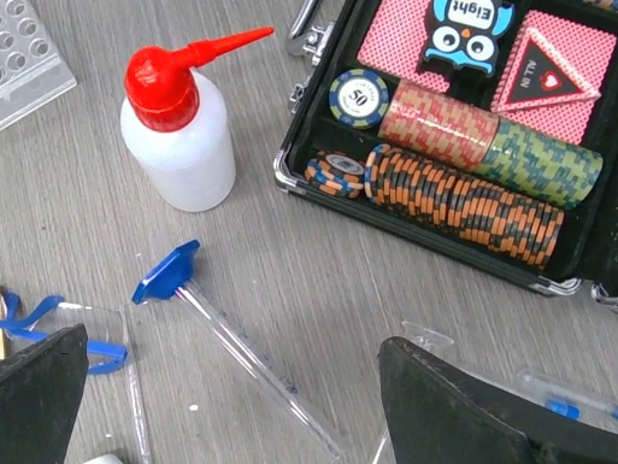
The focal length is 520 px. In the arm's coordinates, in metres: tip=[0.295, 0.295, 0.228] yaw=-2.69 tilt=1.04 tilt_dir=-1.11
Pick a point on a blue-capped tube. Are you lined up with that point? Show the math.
Blue-capped tube: pixel (258, 370)
Where the gripper would land if lowered vertically: (245, 358)
Gap right in the image ≈ 0.008 m
Gap up in the image ≈ -0.008 m
Image right, in the arm's axes = (cos(yaw), sin(yaw)) = (cos(-2.69), sin(-2.69)) = (-0.900, -0.436)
Image up, in the arm's axes = (-sin(yaw), cos(yaw)) = (0.436, -0.900)
Move = gap right × image right + gap up × image up = 0.008 × (-0.900, -0.436) + (-0.008) × (0.436, -0.900) = (-0.011, 0.004) m
Target = tip + move = (0.295, 0.295) + (-0.011, 0.004) = (0.284, 0.299) m
Distance to move = √((-0.011)² + 0.004²) = 0.012 m
Lined up (within 0.02 m)? 0.012 < 0.02, so yes
